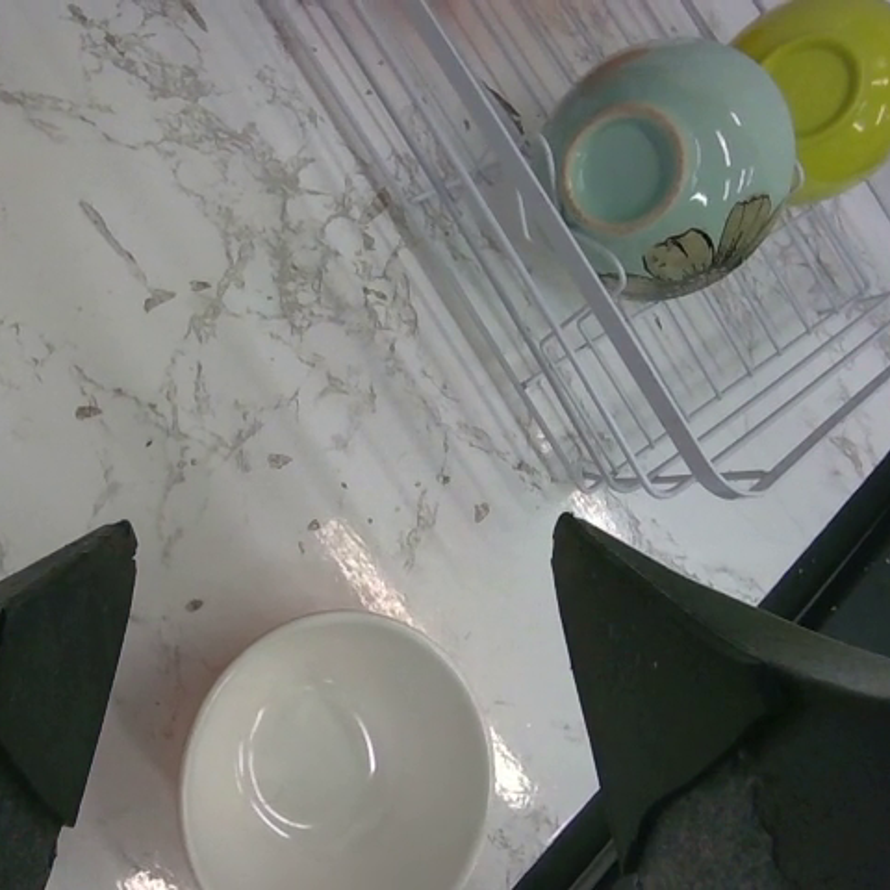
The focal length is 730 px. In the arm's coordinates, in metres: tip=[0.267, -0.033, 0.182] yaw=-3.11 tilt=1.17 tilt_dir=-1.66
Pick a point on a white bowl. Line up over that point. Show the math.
White bowl: pixel (336, 764)
Where the gripper would land: (235, 597)
Error right in the image ≈ 0.046 m
Error up in the image ≈ -0.069 m
Image right, in the arm's axes = (cos(yaw), sin(yaw)) = (cos(-3.11), sin(-3.11)) = (-1.000, -0.032)
Image up, in the arm's axes = (-sin(yaw), cos(yaw)) = (0.032, -1.000)
Move = error right * image right + error up * image up = 0.046 * (-1.000, -0.032) + (-0.069) * (0.032, -1.000) = (-0.048, 0.068) m
New position = tip + move = (0.267, -0.033) + (-0.048, 0.068) = (0.219, 0.035) m
Distance to move = sqrt((-0.048)^2 + 0.068^2) = 0.083 m
Lined up before the move (within 0.02 m)? 0.083 >= 0.02, so no
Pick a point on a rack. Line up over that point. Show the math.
Rack: pixel (707, 388)
Where the gripper would land: (235, 597)
Error right in the image ≈ 0.274 m
Error up in the image ≈ 0.124 m
Image right, in the arm's axes = (cos(yaw), sin(yaw)) = (cos(-3.11), sin(-3.11)) = (-1.000, -0.032)
Image up, in the arm's axes = (-sin(yaw), cos(yaw)) = (0.032, -1.000)
Move = error right * image right + error up * image up = 0.274 * (-1.000, -0.032) + 0.124 * (0.032, -1.000) = (-0.270, -0.133) m
New position = tip + move = (0.267, -0.033) + (-0.270, -0.133) = (-0.003, -0.166) m
Distance to move = sqrt((-0.270)^2 + (-0.133)^2) = 0.301 m
Lined up before the move (within 0.02 m)? 0.301 >= 0.02, so no
